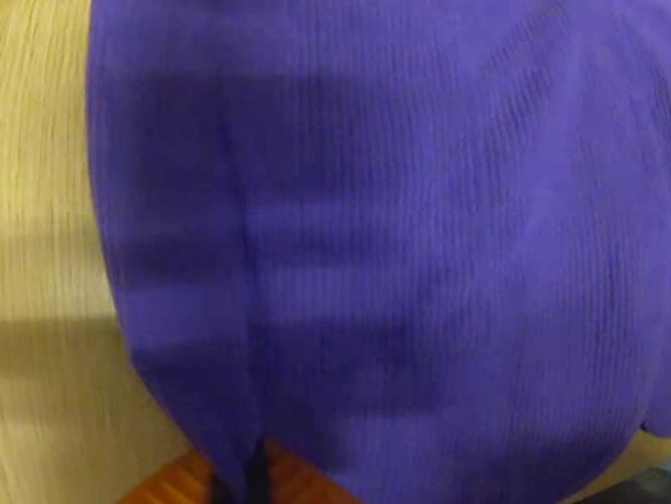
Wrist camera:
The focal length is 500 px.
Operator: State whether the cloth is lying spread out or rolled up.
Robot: Spread out, with some creases
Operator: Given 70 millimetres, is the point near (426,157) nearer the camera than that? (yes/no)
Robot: No
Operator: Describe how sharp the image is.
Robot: The image is soft and slightly blurry, with little fine detail.
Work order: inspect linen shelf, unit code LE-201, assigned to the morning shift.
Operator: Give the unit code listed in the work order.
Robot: The unit code is LE-201.
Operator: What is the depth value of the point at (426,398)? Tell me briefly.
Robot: 152 millimetres or so.
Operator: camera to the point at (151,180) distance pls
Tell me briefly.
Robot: It's roughly 139 millimetres from the lens.
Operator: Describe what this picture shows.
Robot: A purple ribbed cloth lies on a light wood-grain surface, with an orange object tipped with black at the bottom edge.
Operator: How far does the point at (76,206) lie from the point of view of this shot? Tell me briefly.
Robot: Close to 135 millimetres.
